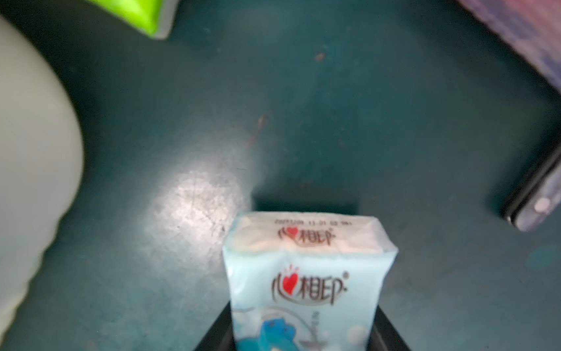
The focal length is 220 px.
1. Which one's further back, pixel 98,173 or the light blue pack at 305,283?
pixel 98,173
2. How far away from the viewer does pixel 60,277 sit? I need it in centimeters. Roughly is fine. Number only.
11
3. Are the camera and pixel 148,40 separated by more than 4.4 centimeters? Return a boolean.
true
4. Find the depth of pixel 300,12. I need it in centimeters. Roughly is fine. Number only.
8
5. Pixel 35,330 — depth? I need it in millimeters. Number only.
115
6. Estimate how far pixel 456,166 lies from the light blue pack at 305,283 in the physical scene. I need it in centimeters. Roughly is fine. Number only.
8
